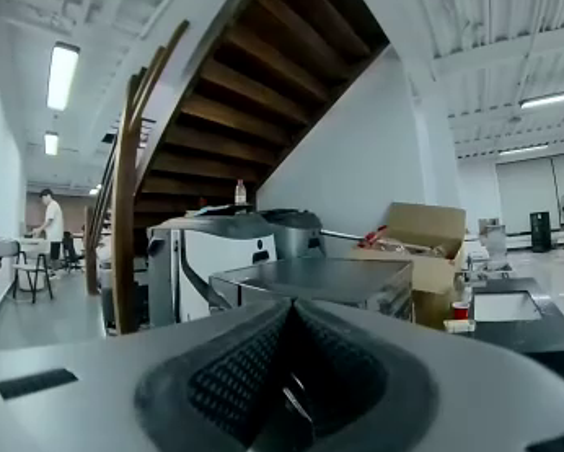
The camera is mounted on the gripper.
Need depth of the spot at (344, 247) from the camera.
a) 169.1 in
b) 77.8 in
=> b) 77.8 in
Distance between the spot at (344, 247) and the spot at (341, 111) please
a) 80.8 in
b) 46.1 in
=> b) 46.1 in
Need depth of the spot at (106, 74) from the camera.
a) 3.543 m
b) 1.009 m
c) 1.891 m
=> c) 1.891 m
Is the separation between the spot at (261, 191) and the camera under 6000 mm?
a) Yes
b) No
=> a) Yes
